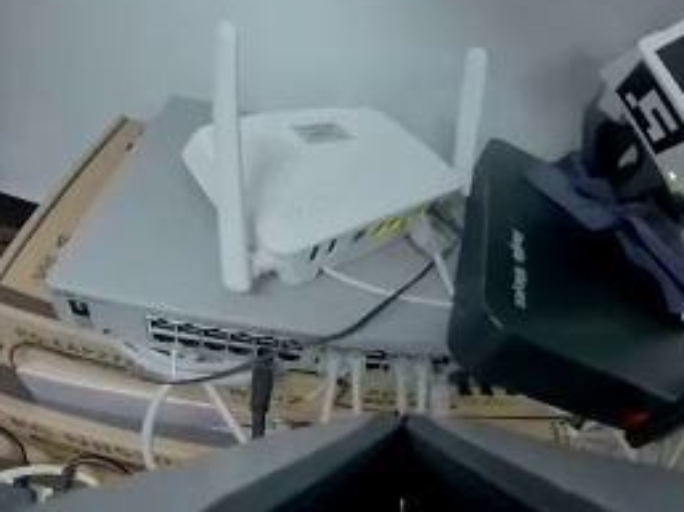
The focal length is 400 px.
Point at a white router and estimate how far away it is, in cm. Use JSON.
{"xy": [308, 192], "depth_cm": 22.9}
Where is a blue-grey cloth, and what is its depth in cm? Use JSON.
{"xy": [603, 205], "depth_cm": 33.2}
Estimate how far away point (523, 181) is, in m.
0.33
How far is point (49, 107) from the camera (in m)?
0.37
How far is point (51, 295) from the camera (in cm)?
16.7
